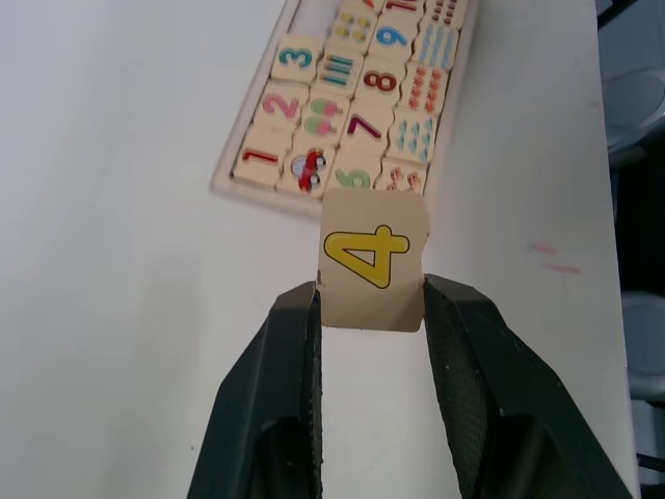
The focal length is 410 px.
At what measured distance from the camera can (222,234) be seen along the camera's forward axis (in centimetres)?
22.9

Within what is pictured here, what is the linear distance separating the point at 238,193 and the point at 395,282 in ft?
0.520

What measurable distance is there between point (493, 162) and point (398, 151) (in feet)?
0.195

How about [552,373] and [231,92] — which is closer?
[552,373]

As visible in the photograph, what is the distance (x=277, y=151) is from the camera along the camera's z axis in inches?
9.48

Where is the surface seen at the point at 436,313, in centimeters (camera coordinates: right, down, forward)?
(2.3, 1.4, 9.0)

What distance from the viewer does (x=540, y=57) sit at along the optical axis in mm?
274

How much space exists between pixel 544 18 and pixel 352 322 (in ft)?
0.971

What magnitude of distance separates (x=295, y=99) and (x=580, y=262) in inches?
7.66

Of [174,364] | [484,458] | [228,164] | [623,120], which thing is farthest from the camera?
[623,120]

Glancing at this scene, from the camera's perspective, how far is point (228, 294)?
0.220 meters

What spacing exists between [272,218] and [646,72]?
0.419 metres

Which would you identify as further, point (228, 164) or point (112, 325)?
point (228, 164)

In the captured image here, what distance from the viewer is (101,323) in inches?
8.40

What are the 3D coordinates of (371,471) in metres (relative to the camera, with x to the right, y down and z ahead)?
(0.019, 0.109, 0.198)

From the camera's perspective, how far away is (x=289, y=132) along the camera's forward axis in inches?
9.62

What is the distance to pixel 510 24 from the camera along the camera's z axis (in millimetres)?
282

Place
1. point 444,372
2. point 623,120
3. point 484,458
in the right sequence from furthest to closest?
point 623,120, point 444,372, point 484,458

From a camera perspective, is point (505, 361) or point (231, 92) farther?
point (231, 92)

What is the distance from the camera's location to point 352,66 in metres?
0.261

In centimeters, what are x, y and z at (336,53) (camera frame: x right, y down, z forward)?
(0.2, -12.6, 26.3)

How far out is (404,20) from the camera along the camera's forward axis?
0.274 m

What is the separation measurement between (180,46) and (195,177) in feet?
0.317
